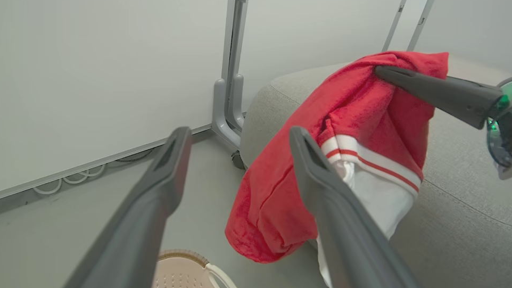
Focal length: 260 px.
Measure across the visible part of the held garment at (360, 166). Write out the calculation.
Physical size ~ 12.1 cm
Opposite edges: (294, 113), (410, 207)
Apparent size = sqrt((410 - 294)**2 + (207 - 113)**2) = 149 px
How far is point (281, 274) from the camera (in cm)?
55.7
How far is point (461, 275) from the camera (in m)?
0.322
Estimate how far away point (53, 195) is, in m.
0.658
